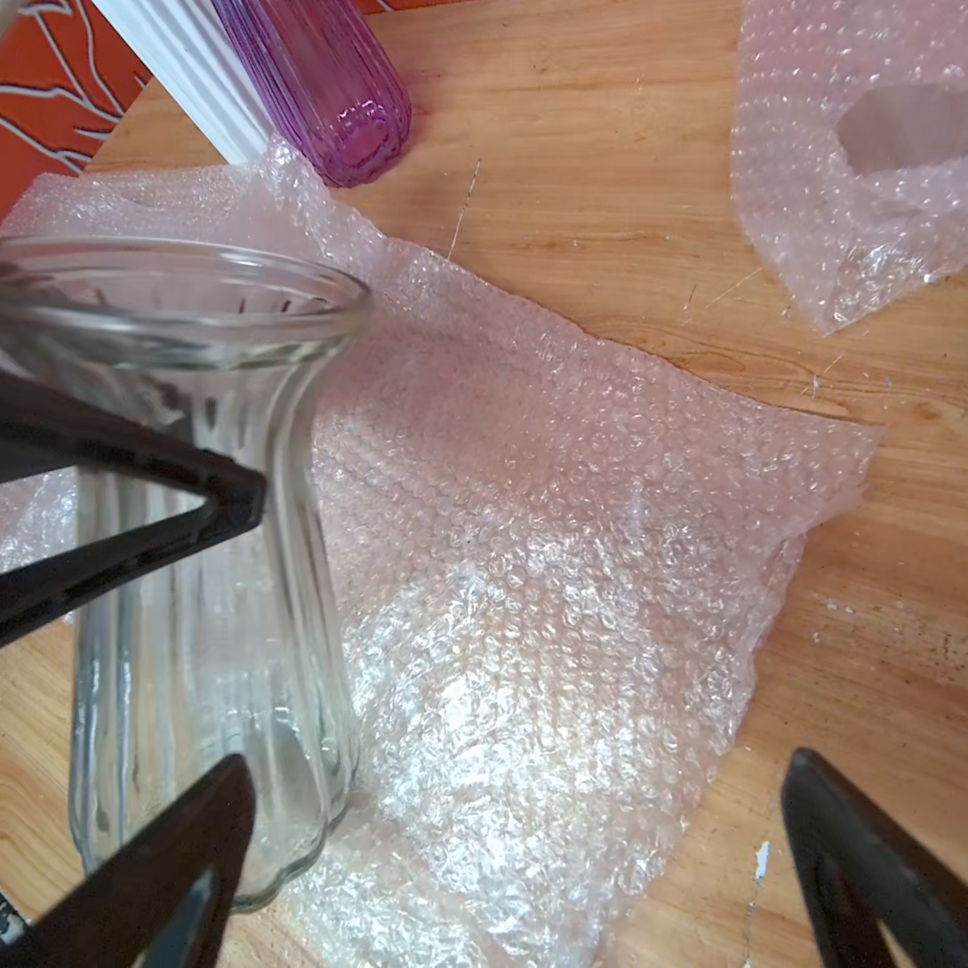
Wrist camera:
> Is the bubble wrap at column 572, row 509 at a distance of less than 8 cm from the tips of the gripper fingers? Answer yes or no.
No.
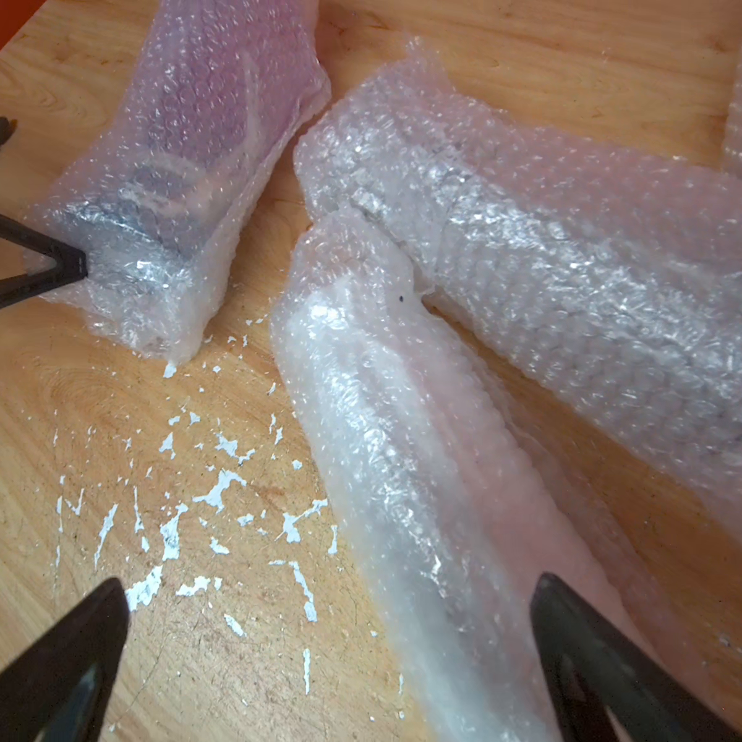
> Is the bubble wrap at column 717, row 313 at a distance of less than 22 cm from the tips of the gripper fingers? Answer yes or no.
Yes.
